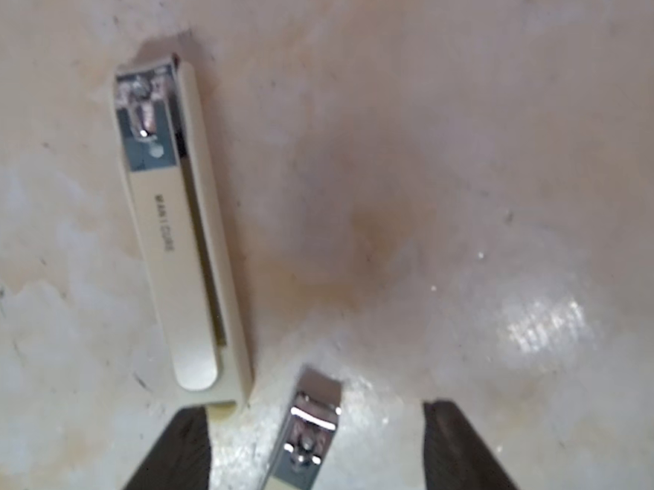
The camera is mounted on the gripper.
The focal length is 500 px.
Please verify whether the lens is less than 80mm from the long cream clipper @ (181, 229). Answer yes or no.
no
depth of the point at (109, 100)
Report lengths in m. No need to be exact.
0.13
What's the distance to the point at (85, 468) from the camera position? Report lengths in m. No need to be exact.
0.15
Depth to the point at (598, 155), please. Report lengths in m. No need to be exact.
0.12
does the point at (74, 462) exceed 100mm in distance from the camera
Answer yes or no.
yes
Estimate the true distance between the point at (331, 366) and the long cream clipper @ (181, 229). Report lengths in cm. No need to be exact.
5
